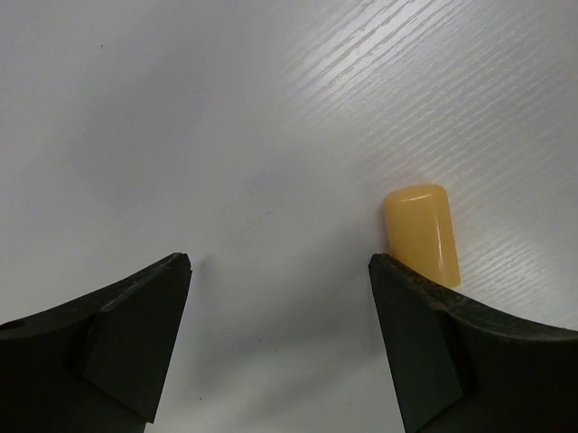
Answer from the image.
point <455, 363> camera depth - 72 millimetres
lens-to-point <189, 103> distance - 153 millimetres
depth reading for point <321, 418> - 168 millimetres
